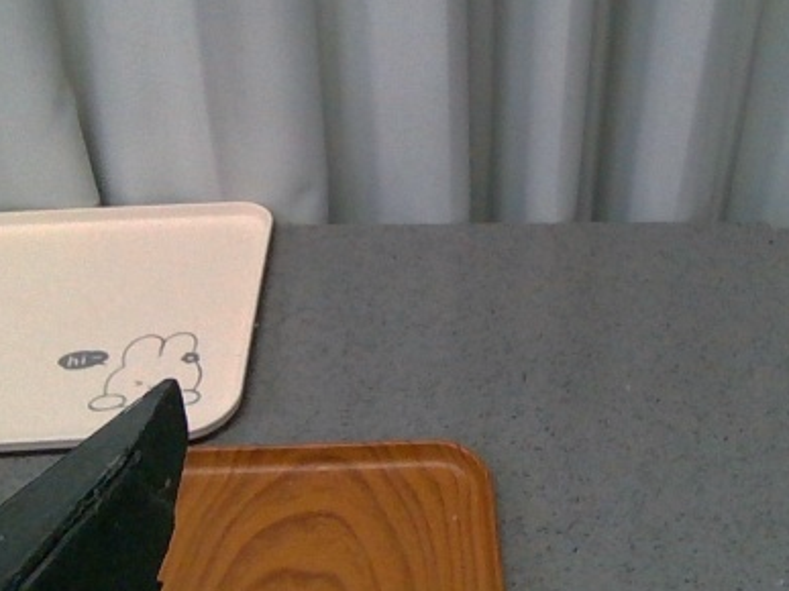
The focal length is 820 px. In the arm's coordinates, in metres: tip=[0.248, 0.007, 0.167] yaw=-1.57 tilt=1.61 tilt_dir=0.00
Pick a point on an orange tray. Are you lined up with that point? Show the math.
Orange tray: pixel (329, 569)
Spot straight below the gripper: below the image
Error right in the image ≈ -0.069 m
Error up in the image ≈ 0.194 m
Image right, in the arm's axes = (cos(yaw), sin(yaw)) = (cos(-1.57), sin(-1.57)) = (0.001, -1.000)
Image up, in the arm's axes = (-sin(yaw), cos(yaw)) = (1.000, 0.001)
Move = error right * image right + error up * image up = -0.069 * (0.001, -1.000) + 0.194 * (1.000, 0.001) = (0.194, 0.069) m
Target = tip + move = (0.248, 0.007) + (0.194, 0.069) = (0.442, 0.076) m
Length of the move = sqrt(0.194^2 + 0.069^2) = 0.206 m
Lined up (within 0.02 m)? 0.206 >= 0.02, so no
